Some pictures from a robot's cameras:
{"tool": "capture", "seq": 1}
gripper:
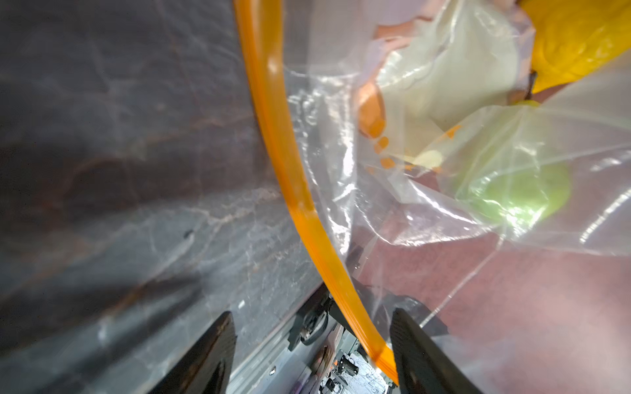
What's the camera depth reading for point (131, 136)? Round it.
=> roughly 5 cm
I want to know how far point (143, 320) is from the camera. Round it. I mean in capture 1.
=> roughly 8 cm
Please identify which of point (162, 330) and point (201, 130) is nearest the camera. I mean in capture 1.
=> point (201, 130)
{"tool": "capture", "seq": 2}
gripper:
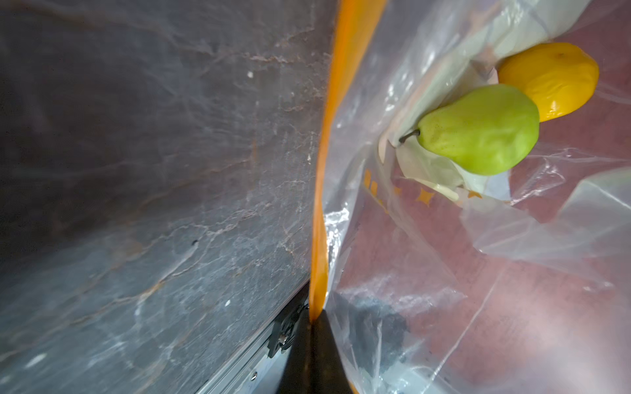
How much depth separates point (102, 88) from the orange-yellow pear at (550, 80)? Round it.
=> roughly 15 cm
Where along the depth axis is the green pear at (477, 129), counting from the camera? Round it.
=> roughly 20 cm
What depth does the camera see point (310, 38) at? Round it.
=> roughly 13 cm
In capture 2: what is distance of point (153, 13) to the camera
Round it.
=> roughly 7 cm
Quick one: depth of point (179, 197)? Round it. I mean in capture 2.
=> roughly 10 cm
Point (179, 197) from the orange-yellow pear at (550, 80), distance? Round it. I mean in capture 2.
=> roughly 32 cm
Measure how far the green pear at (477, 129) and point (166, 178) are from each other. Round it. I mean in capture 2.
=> roughly 24 cm
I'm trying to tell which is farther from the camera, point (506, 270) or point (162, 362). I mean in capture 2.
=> point (506, 270)
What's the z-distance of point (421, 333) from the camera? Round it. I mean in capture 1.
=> roughly 8 cm
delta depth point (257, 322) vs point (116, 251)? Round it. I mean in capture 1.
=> roughly 11 cm
